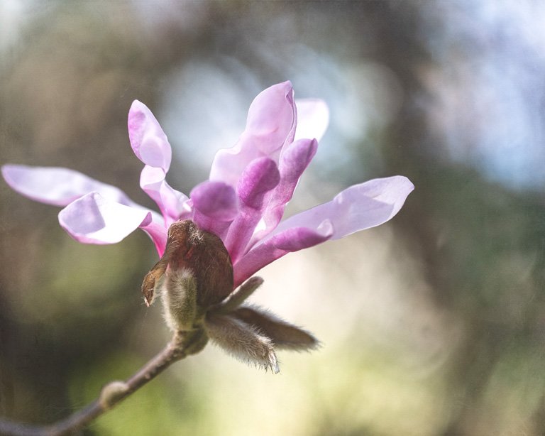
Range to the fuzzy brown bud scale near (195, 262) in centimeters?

19.4 cm.

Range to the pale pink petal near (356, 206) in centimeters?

19.5 cm.

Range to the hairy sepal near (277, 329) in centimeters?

20.7 cm.

